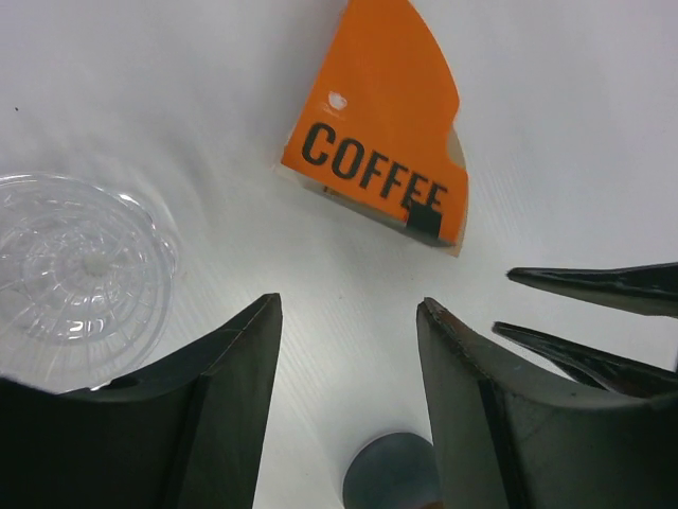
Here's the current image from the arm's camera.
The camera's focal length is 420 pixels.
**Question:** How much further from the lens than point (x=58, y=461) is point (x=278, y=199), in inches? No need to be exact. Digits only.
**Answer:** 10

**Question:** At what distance from the camera does point (x=596, y=253) appear, in inches? No need to be exact. Digits only.
**Answer:** 15

**Question:** Is point (x=393, y=386) further away from the camera than point (x=344, y=68)?
**Answer:** Yes.

**Question:** please estimate depth for point (x=129, y=187)
I need it in inches. No need to be exact. Digits only.
**Answer:** 10

**Question:** Could you tell me how far apart point (x=129, y=187) and point (x=344, y=68) really are, in inches? No need to be exact. Digits only.
**Answer:** 6

**Question:** How far from the camera would you say point (x=439, y=483) is, in inches? No need to be exact. Digits only.
**Answer:** 12

**Question:** What is the true 3D distance from point (x=393, y=386) to point (x=439, y=483), in inches? No need to be exact. Digits only.
**Answer:** 3

